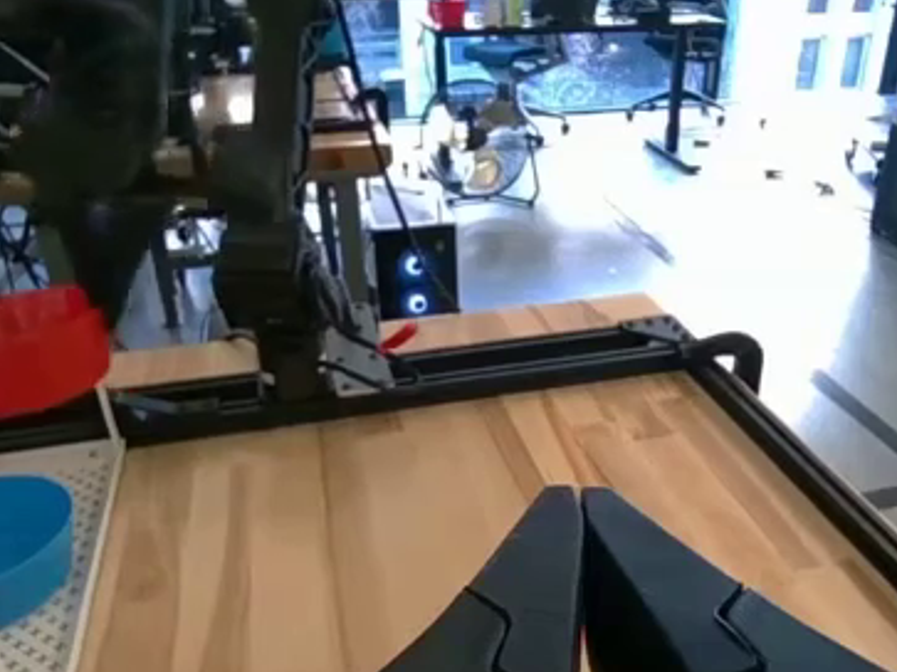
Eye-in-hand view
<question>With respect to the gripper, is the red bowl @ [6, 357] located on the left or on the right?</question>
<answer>left</answer>
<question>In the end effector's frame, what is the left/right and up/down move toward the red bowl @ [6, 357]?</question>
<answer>left by 11.4 inches, down by 3.1 inches</answer>
